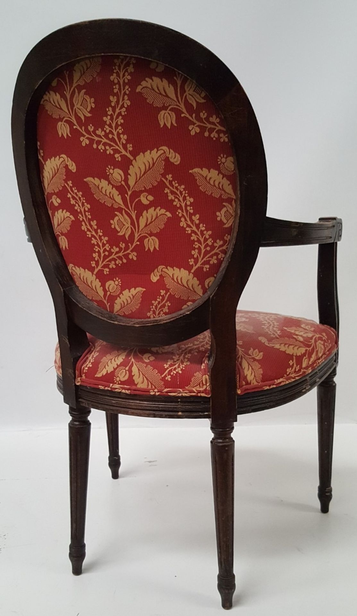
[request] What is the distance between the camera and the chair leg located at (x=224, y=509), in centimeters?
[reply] 128.8 cm
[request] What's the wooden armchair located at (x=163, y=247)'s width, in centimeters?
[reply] 51.1 cm
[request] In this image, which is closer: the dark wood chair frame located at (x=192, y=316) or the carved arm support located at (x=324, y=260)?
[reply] the dark wood chair frame
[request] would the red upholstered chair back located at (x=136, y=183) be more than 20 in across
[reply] no
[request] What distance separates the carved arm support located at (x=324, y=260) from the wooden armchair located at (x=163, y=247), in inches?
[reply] 18.1 in
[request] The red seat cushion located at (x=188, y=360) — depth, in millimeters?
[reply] 1278 mm
